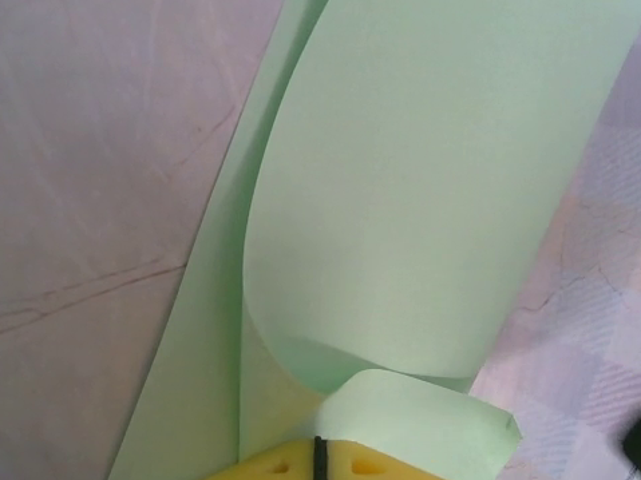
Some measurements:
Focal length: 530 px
[request] Tell me how far into the scene the point at 376,312 sits, measured from the camera. Answer in cm.
[reply] 9.5
[request] Find the real distance, not the image one, between the point at 213,213 and the point at 370,95. Answer in cm.
[reply] 3.0
[request] Estimate the distance between the camera and the point at 411,456. Answer in cm.
[reply] 12.1
[request] Camera-to-point at 394,282 range? Answer in cm.
[reply] 9.6
[request] What is the direct line distance between the point at 483,332 and the point at 394,282? Answer in cm.
[reply] 4.9
[request] Guess how far the point at 483,332 is from the lens. Answer in cm.
[reply] 13.3
